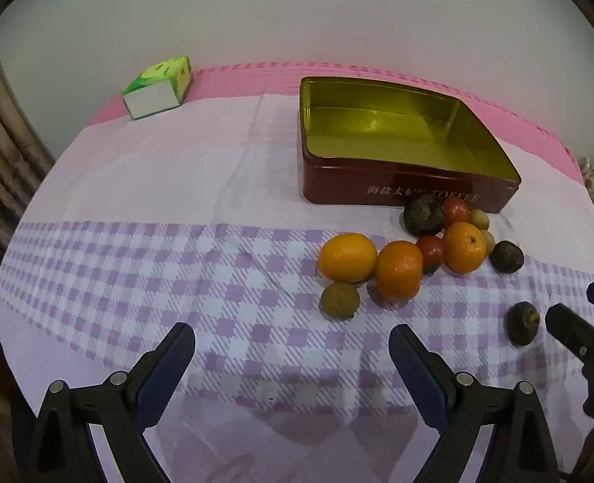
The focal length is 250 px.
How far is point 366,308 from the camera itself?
0.176m

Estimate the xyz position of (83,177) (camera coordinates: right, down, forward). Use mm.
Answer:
(-324, -103, 270)

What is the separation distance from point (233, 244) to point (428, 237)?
161 millimetres

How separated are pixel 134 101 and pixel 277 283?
390mm

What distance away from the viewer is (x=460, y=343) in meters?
0.157

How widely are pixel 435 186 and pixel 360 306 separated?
0.126m

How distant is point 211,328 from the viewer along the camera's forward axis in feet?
0.557

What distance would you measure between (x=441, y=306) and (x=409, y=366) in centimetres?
11.4

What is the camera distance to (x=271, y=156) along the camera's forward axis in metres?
0.262

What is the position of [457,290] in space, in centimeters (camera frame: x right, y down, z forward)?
(13.7, 3.9, 17.9)

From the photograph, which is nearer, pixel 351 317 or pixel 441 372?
pixel 441 372

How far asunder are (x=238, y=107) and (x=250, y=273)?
263 millimetres

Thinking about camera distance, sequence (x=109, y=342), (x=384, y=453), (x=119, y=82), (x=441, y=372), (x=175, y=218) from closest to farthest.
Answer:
(x=441, y=372) < (x=384, y=453) < (x=109, y=342) < (x=175, y=218) < (x=119, y=82)

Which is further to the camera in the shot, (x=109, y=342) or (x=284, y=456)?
(x=109, y=342)

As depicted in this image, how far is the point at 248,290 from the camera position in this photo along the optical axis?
0.606 ft

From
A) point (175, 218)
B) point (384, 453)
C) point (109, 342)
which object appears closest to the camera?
point (384, 453)

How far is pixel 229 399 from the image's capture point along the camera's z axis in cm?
14.5

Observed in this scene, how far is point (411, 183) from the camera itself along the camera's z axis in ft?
0.645

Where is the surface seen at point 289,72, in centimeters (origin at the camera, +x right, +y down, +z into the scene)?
(-1.3, -31.5, 39.0)

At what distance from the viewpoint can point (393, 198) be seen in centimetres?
21.5

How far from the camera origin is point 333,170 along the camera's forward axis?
0.193 m

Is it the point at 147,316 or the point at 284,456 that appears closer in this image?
the point at 284,456

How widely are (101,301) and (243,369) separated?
154mm
